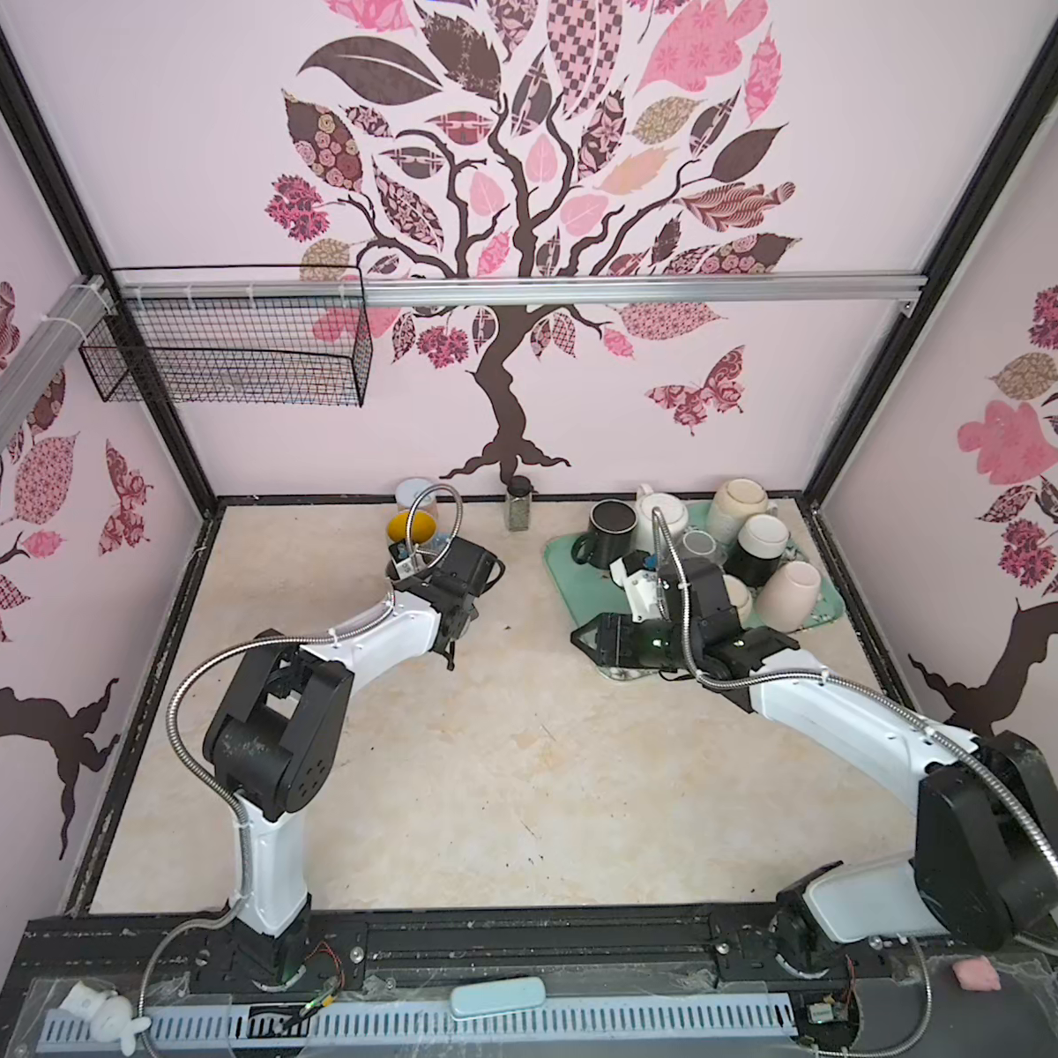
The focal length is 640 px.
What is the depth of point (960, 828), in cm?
42.8
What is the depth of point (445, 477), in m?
1.239
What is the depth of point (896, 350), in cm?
100.9
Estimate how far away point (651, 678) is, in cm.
98.1
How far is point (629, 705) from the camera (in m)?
0.964
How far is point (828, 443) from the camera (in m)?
1.191
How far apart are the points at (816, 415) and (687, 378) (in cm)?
27.1
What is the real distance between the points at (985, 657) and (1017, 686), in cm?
4.9
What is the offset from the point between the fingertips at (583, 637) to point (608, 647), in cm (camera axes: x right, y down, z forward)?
1.8, 0.1, -8.7
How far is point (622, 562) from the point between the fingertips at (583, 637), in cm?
12.2
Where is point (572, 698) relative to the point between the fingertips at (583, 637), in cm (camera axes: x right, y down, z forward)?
0.0, 10.5, 10.3
